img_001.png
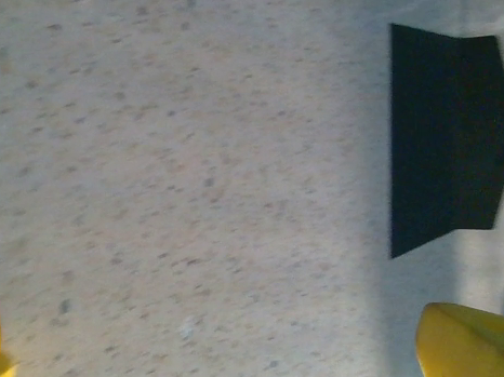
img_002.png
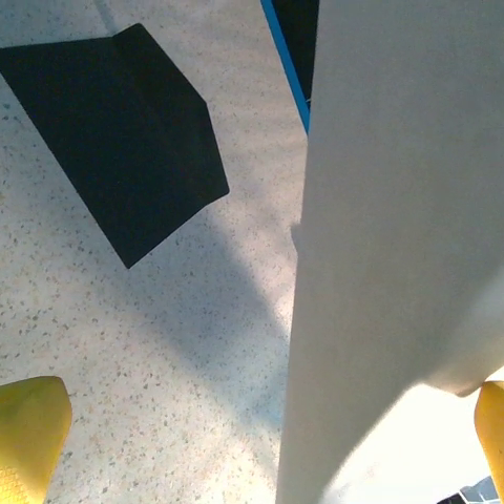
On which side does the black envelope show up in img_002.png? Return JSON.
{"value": "left"}

